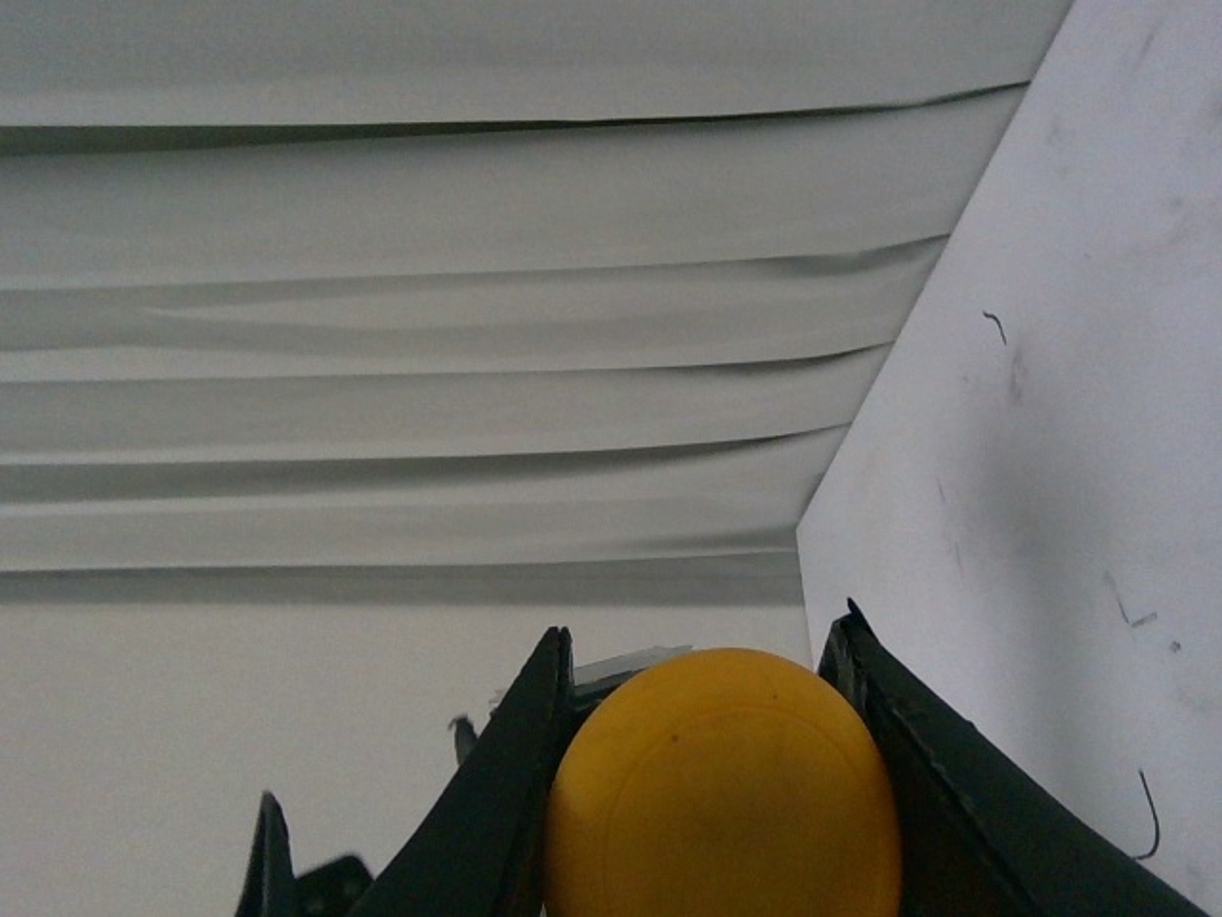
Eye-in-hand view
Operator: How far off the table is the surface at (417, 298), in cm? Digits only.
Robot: 34.8
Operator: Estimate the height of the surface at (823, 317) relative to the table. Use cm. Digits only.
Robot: 7.0
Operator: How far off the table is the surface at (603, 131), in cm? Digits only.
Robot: 22.8
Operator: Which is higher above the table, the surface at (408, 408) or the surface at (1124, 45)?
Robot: surface at (408, 408)
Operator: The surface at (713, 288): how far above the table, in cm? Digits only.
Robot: 15.6
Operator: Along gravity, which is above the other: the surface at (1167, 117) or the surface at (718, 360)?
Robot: surface at (718, 360)
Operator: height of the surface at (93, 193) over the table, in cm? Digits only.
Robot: 49.2
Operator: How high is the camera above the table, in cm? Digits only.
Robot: 23.5
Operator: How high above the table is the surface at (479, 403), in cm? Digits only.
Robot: 32.8
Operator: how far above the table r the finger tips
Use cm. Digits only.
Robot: 22.6
